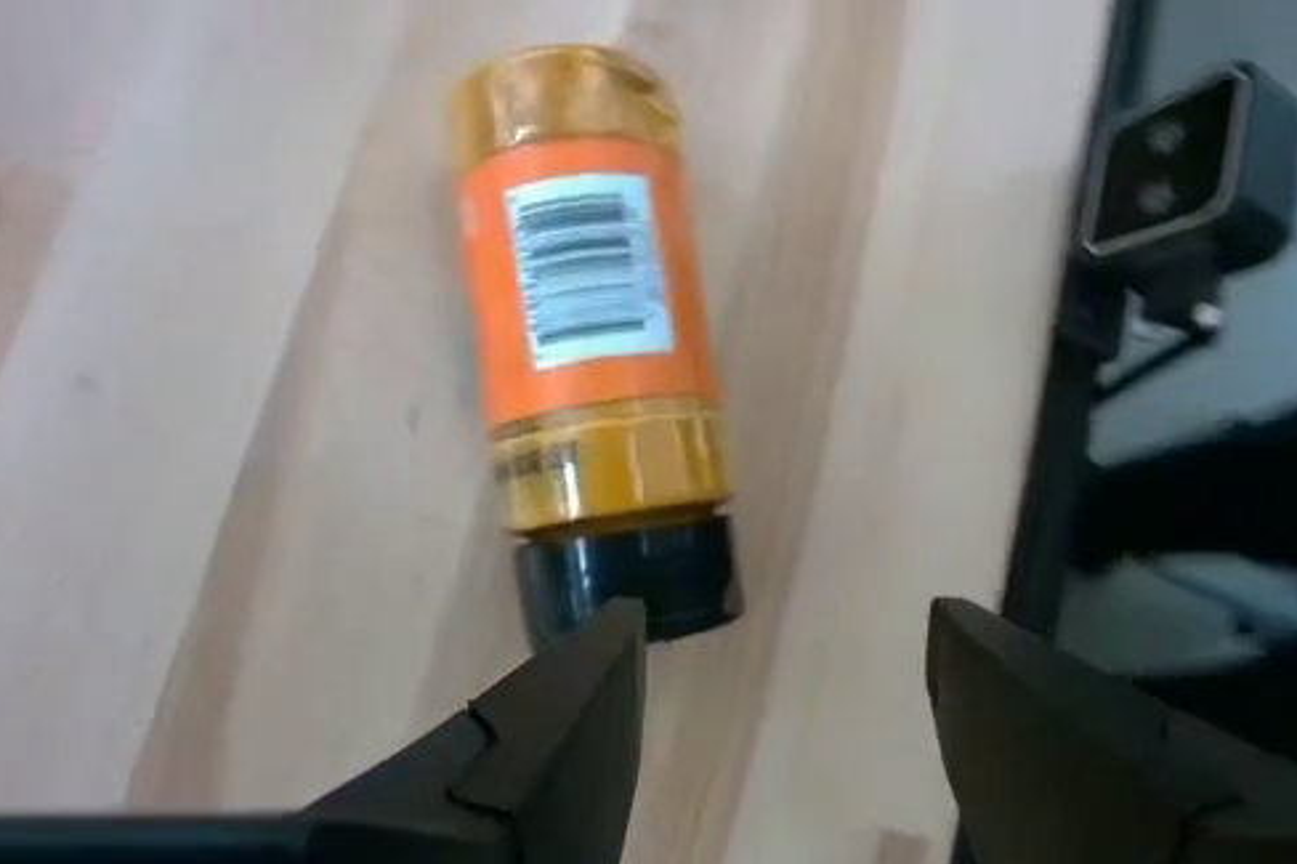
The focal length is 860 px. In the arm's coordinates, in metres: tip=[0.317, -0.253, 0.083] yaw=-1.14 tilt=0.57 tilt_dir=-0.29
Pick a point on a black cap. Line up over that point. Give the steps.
Black cap: pixel (631, 572)
Going straight down, the gripper lands at: (662, 605)
Gap right in the picture ≈ -0.006 m
Gap up in the picture ≈ 0.006 m
Picture right, in the arm's axes = (cos(yaw), sin(yaw)) = (cos(-1.14), sin(-1.14)) = (0.418, -0.909)
Picture up, in the arm's axes = (-sin(yaw), cos(yaw)) = (0.909, 0.418)
Move = gap right * picture right + gap up * picture up = -0.006 * (0.418, -0.909) + 0.006 * (0.909, 0.418) = (0.003, 0.008) m
Goal = tip + move = (0.317, -0.253) + (0.003, 0.008) = (0.320, -0.245) m
Distance to move = sqrt(0.003^2 + 0.008^2) = 0.009 m
Already lined up (within 0.02 m)? 0.009 < 0.02, so yes
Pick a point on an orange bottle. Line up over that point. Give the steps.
Orange bottle: pixel (588, 288)
Going straight down, the gripper lands at: (662, 605)
Gap right in the picture ≈ -0.014 m
Gap up in the picture ≈ 0.057 m
Picture right, in the arm's axes = (cos(yaw), sin(yaw)) = (cos(-1.14), sin(-1.14)) = (0.418, -0.909)
Picture up, in the arm's axes = (-sin(yaw), cos(yaw)) = (0.909, 0.418)
Move = gap right * picture right + gap up * picture up = -0.014 * (0.418, -0.909) + 0.057 * (0.909, 0.418) = (0.046, 0.037) m
Goal = tip + move = (0.317, -0.253) + (0.046, 0.037) = (0.363, -0.216) m
Distance to move = sqrt(0.046^2 + 0.037^2) = 0.059 m
Already lined up (within 0.02 m)? 0.059 >= 0.02, so no
